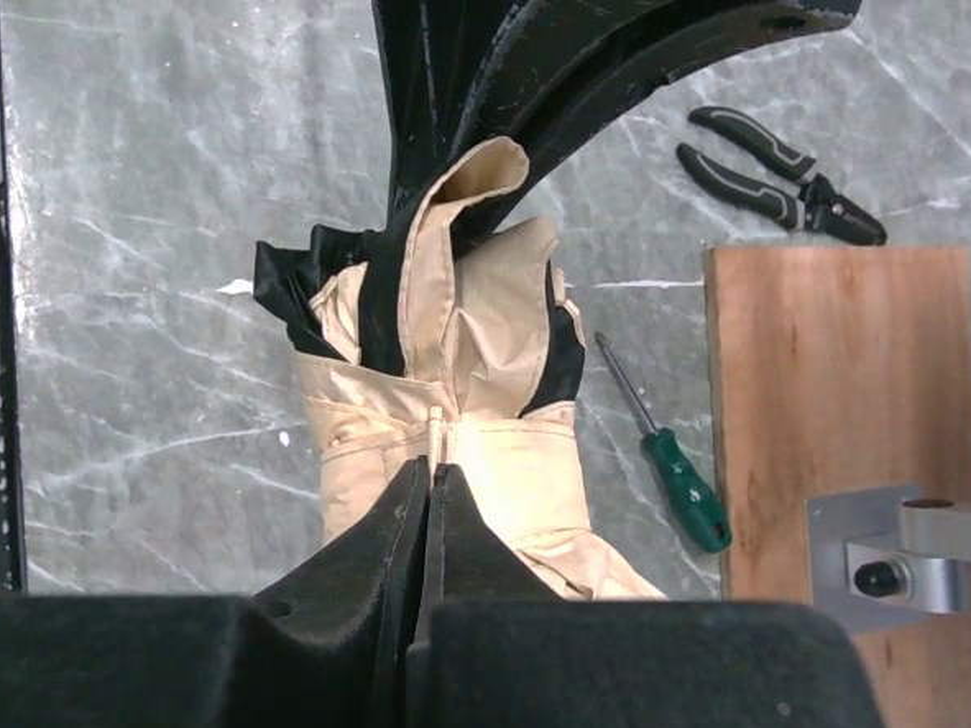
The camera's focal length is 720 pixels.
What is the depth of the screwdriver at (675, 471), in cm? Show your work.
True span ≈ 14.5 cm
Endpoints: (602, 354), (724, 550)
Span in pixels = sqrt((724 - 602)^2 + (550 - 354)^2) = 231 px
Depth = focal length * true span / span in pixels = 720 * 14.5 / 231 = 45.2 cm
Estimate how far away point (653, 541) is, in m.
0.467
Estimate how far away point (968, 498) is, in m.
0.525
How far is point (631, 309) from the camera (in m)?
0.464
